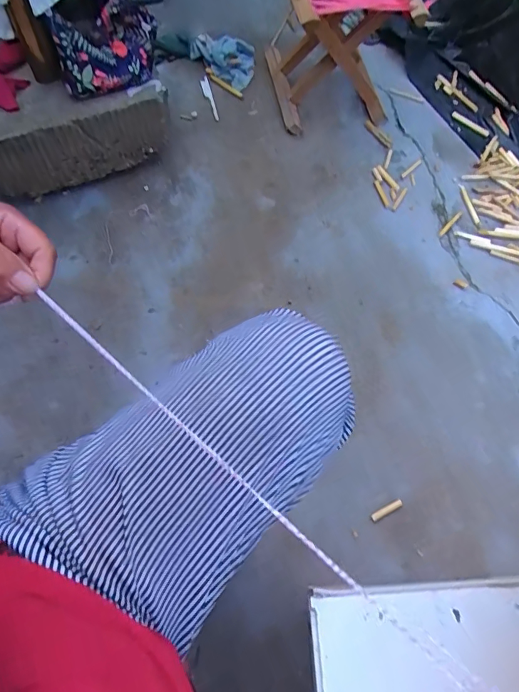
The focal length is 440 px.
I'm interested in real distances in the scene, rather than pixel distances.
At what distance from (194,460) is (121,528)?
0.264 ft

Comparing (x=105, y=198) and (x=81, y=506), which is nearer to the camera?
(x=81, y=506)

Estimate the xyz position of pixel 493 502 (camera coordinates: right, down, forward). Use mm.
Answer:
(366, 245, 715)

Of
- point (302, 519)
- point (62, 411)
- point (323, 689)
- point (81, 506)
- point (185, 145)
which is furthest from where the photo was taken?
point (185, 145)

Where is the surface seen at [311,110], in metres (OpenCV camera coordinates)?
(0.124, -0.569, 1.063)

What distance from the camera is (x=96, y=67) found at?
2.404ft

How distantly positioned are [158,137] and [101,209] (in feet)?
0.605

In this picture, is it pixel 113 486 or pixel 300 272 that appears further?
pixel 300 272

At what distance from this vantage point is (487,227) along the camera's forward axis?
3.126ft

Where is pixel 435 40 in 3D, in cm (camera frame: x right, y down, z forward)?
(46.6, -81.2, 117.5)

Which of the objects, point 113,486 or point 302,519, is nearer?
point 113,486

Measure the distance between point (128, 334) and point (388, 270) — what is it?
0.518 metres

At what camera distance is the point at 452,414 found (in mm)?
773

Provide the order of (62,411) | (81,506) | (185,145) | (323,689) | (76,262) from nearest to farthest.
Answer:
(81,506) < (323,689) < (62,411) < (76,262) < (185,145)

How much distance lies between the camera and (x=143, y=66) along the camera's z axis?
76.6 cm

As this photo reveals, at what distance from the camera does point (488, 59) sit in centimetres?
109.9

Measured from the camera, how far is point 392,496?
2.335 ft

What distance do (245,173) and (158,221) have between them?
0.215 meters

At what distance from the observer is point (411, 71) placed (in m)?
1.146

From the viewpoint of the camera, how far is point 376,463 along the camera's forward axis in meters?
0.727

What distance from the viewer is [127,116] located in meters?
0.802

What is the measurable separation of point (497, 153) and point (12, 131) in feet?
3.345

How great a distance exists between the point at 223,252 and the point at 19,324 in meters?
0.397
